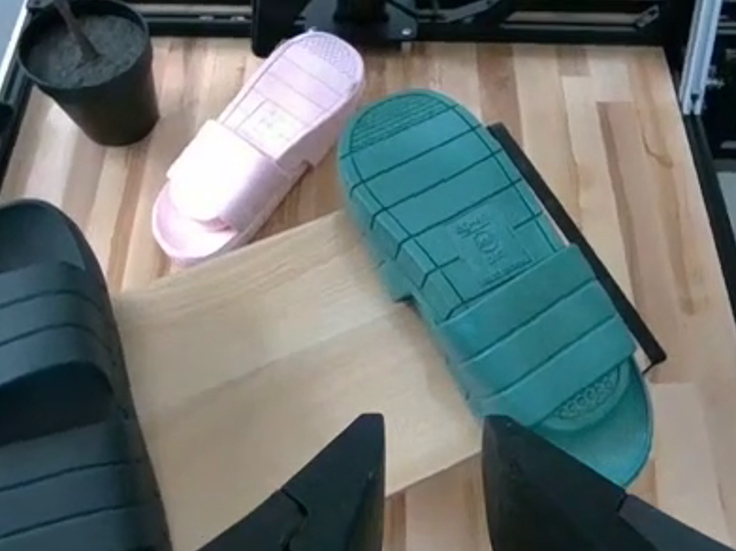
Question: If the photo is rotated 180 degrees, on which side of the pink slide at (268, 138) does the green slide at (499, 284) appear, left or right?
Answer: Left

Question: Gust hitting the green slide at (499, 284) on its centre-facing side: would it move right or left in the photo?
Answer: Right

Question: Which way, left or right, should you tell someone standing behind the camera and facing the same way to turn so the dark pot at (110, 102) is straight ahead?
Answer: Left

Question: If you covered the half of the photo that doesn't show the black slide at (14, 360), which half would stay visible, right or left?
Answer: Left

Question: Tallying items from right to left across the image, does the pink slide at (268, 138) get tallied before the black slide at (14, 360)?
Answer: Yes

Question: Moving straight from the camera at a steady speed, which of the black slide at (14, 360) or the pink slide at (268, 138) would be reached sooner?
Answer: The black slide

